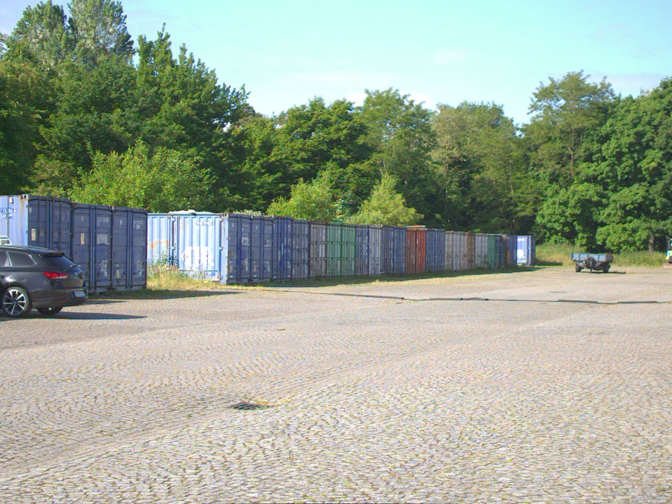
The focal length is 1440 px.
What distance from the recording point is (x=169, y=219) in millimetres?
52094

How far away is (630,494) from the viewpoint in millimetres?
8649

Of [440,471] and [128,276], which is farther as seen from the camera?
[128,276]

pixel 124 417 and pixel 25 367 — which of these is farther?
pixel 25 367

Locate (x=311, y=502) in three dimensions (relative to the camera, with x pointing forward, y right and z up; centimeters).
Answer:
(877, -15, -152)

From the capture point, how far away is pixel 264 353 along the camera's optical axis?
2100 centimetres

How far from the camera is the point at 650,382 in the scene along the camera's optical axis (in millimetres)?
16609

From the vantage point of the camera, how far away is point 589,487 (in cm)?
908

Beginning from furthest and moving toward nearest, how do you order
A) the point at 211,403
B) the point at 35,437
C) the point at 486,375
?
the point at 486,375 > the point at 211,403 > the point at 35,437

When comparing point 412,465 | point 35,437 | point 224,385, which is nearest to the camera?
point 412,465

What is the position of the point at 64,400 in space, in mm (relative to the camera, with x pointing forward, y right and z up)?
(14298, -2700, -1466)

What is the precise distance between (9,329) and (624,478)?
18061mm

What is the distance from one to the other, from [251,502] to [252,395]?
23.1ft

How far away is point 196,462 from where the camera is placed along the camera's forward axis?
10.5m

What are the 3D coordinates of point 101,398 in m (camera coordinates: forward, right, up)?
(14.52, -2.37, -1.47)

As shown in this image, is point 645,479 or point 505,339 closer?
point 645,479

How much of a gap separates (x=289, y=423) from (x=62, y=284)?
16453 mm

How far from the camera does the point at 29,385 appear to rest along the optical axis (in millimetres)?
15784

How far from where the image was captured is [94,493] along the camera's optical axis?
918 centimetres

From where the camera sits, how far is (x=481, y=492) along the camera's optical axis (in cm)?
900

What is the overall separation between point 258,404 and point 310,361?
5019 mm

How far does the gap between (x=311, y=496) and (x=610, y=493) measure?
5.99 ft

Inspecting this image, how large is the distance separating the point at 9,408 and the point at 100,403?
39.0 inches
